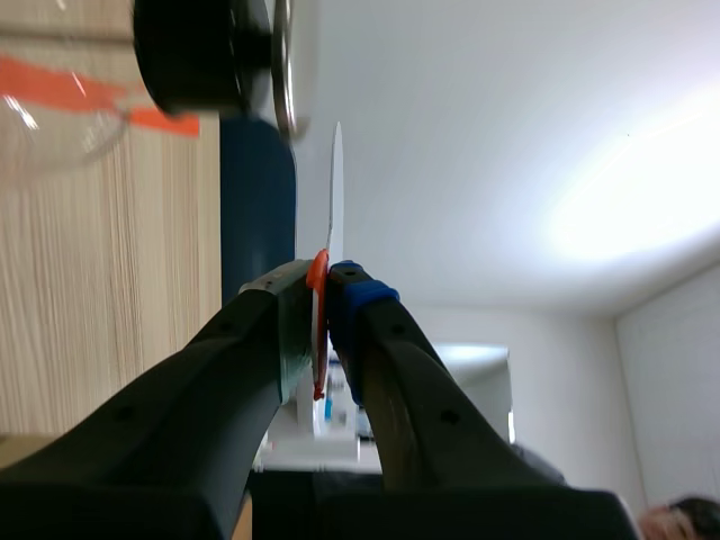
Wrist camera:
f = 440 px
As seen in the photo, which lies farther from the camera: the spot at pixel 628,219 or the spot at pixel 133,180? The spot at pixel 628,219 is further away.
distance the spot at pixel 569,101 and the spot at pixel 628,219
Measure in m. They're about 0.78 m apart.
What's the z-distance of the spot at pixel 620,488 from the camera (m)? Close to 2.40 m.
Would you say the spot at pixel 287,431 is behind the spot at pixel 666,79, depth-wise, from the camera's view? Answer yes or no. yes
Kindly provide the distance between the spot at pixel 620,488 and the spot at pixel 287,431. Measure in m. roughly 1.86 m
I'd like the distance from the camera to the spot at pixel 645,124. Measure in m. It's roughly 1.33 m from the lens.
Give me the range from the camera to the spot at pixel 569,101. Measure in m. Roughly 1.26 m.
